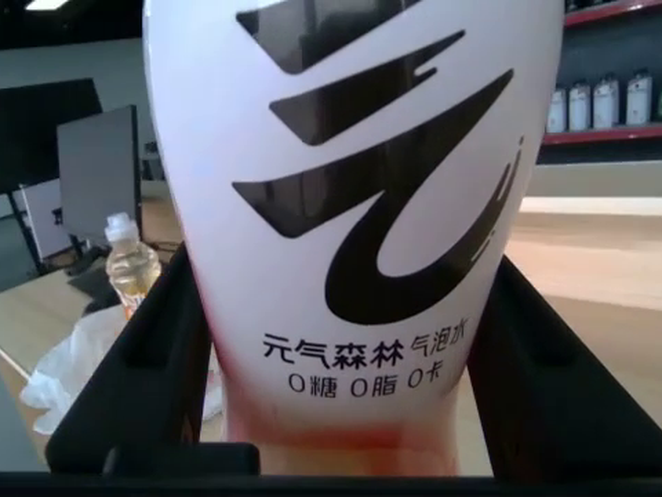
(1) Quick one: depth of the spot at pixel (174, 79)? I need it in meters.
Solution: 0.06 meters
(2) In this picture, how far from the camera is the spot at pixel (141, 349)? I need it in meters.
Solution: 0.08 meters
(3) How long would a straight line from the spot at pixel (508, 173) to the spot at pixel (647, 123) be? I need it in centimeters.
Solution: 202 centimeters
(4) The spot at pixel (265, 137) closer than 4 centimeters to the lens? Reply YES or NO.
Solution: NO
